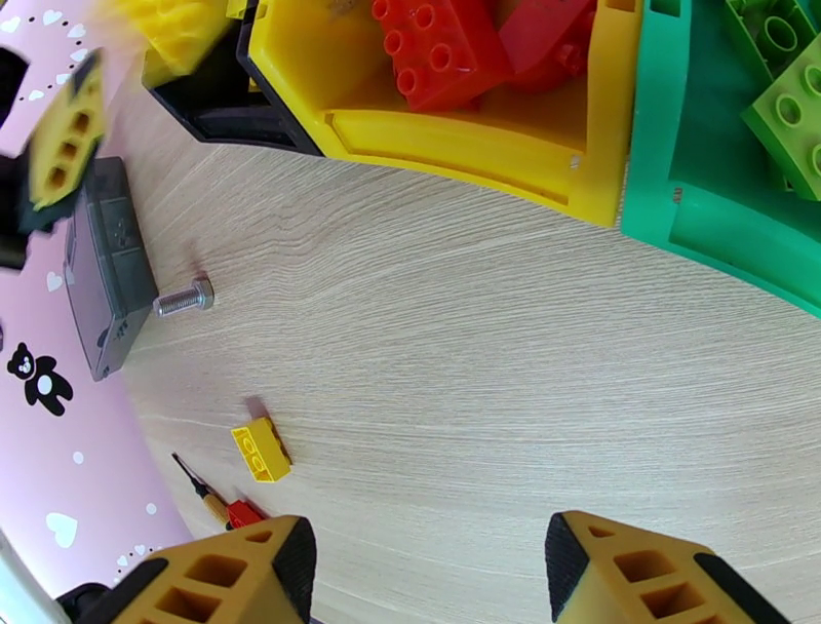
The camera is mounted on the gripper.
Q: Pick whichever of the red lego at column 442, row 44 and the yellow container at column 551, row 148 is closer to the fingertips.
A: yellow container
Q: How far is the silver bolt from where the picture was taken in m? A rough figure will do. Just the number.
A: 0.31
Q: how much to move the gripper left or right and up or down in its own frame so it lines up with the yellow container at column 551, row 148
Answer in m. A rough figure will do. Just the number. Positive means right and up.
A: (0.03, 0.08)
